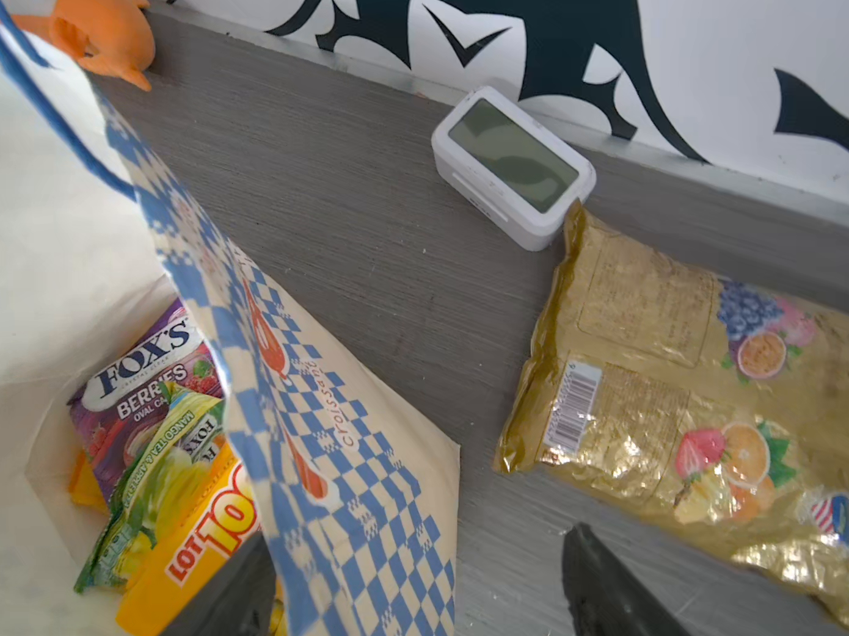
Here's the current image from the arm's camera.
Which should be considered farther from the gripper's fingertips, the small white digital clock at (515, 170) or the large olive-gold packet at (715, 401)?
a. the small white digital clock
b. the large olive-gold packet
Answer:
a
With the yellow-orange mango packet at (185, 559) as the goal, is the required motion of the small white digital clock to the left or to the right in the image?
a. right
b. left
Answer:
b
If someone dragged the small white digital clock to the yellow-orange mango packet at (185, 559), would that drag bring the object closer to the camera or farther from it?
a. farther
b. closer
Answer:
b
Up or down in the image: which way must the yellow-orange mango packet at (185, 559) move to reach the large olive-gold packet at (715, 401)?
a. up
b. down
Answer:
a
